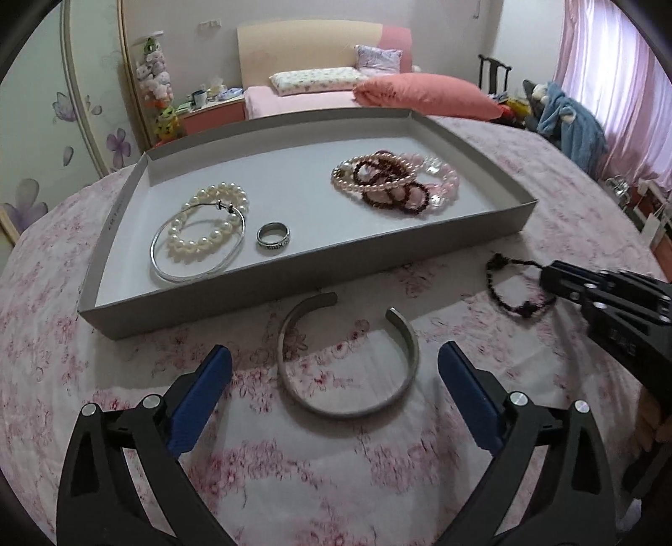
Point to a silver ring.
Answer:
[273, 237]

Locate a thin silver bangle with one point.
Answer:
(164, 269)

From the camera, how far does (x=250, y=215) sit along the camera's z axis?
183mm

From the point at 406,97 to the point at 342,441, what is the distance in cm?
123.3

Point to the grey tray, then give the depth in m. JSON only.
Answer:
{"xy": [294, 290], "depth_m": 0.135}

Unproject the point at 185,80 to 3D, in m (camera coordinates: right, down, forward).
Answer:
(-1.160, -1.490, 1.329)

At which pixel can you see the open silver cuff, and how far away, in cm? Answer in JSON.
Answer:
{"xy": [290, 378], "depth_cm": 11.4}

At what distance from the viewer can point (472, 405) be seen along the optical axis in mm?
75

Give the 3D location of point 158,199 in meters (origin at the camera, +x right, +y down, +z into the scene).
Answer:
(-0.172, -0.071, 0.201)

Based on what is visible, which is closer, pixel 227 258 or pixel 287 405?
pixel 287 405

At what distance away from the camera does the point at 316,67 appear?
1.593 metres

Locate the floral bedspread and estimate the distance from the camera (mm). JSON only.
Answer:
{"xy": [294, 483], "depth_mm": 83}

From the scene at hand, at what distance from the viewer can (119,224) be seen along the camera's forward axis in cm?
15.2

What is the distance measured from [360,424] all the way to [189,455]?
84 mm

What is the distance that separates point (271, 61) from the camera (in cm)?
145.3

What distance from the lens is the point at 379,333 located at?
130 mm

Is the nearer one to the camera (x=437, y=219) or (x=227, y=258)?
(x=227, y=258)

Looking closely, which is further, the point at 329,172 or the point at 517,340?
the point at 329,172

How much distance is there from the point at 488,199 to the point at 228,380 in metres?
0.248

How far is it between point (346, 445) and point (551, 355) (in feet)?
0.447

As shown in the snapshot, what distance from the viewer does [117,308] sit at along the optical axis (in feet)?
0.316

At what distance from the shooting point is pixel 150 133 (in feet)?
4.768
